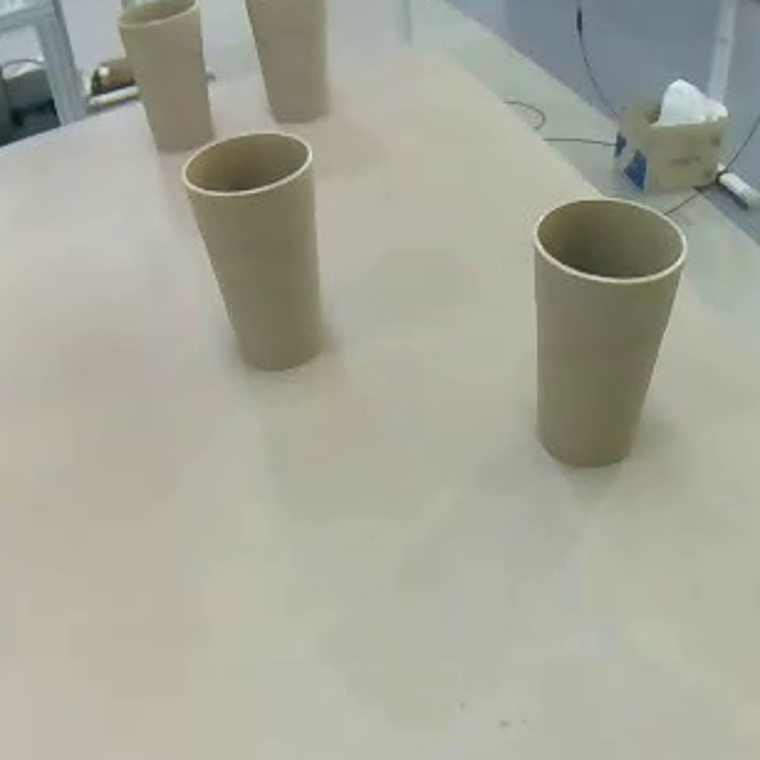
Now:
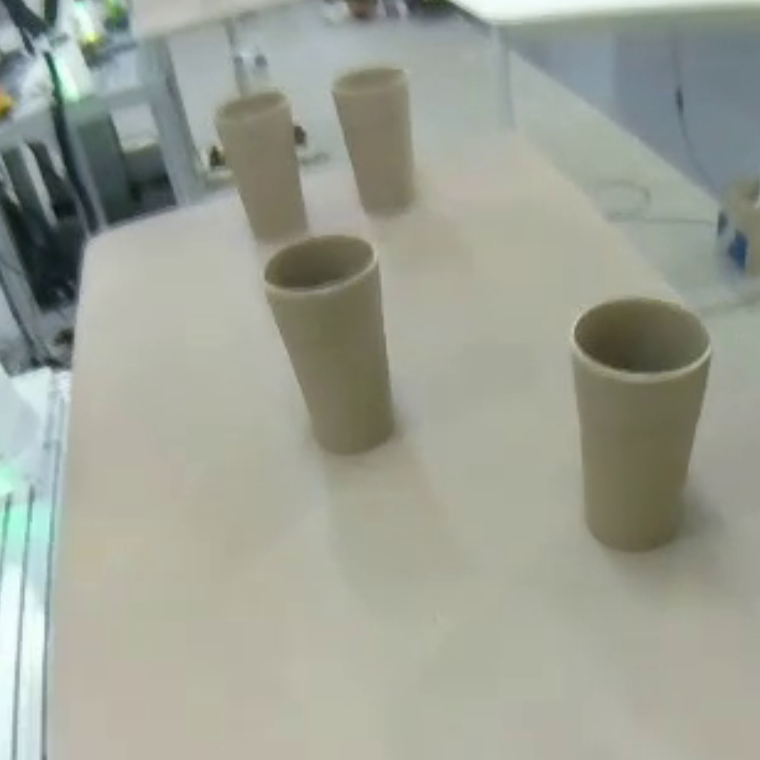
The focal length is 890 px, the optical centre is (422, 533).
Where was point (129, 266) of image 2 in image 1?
[26, 182]
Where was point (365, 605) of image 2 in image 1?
[307, 531]
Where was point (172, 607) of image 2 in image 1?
[93, 542]
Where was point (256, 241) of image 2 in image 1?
[160, 154]
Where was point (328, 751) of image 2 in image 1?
[280, 692]
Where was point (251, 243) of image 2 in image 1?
[155, 156]
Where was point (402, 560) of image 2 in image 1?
[343, 481]
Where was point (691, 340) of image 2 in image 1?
[664, 244]
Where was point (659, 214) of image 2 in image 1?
[555, 135]
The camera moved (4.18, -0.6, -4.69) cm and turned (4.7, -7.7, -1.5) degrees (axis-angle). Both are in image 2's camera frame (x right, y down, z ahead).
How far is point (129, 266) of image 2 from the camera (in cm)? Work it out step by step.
In image 1: (26, 182)
Lens distortion: too large to triangulate
Depth by eye ~ 101.7 cm
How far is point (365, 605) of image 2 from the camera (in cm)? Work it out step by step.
In image 1: (307, 531)
Lens distortion: small
Without the rotation = (307, 531) rotated by (-4.7, 7.7, 1.5) degrees = (426, 603)
Shift in x = 426 - 365 = 61 px
Pixels from centre = 426 - 422 = 4 px
Depth = (focal length * move right - pixels from centre * move ahead) / shift = (890 * 4.18 - 4 * (-4.69)) / 61 = (3720.2 - (-18.76)) / 61 = 3738.96 / 61 = 61.3 cm
